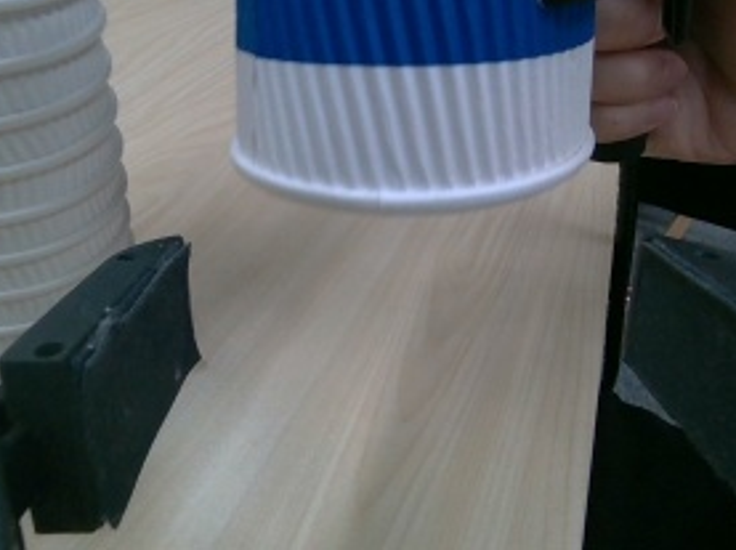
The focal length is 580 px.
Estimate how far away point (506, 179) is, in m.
0.101
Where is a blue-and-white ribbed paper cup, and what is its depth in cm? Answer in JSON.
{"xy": [413, 67], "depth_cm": 9.2}
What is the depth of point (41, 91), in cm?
15.1
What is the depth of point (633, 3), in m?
0.155
